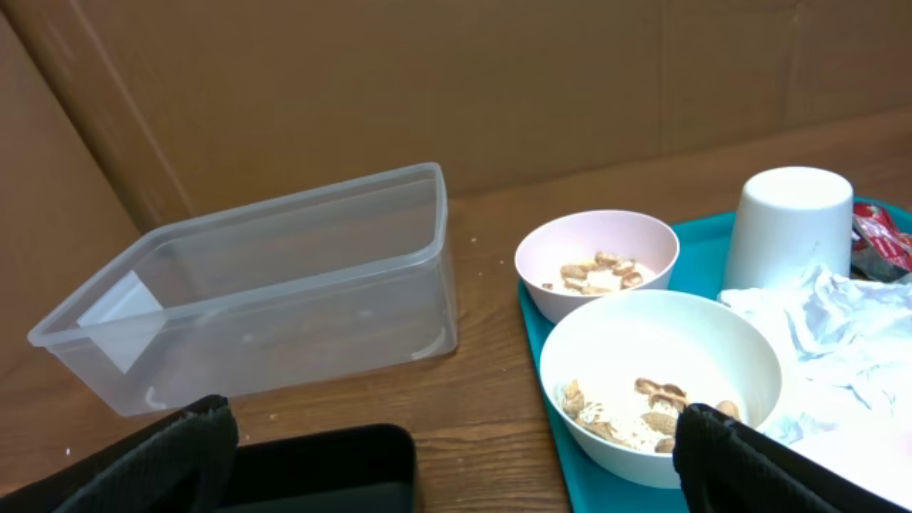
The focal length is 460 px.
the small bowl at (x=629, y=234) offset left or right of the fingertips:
0.14 m right.
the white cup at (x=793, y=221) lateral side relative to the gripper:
Right.
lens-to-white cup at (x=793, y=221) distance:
0.28 m.
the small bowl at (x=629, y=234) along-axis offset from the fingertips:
0.29 m.
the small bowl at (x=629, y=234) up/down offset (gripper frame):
0.08 m down.
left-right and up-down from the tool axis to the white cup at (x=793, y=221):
0.20 m right / 0.03 m down.
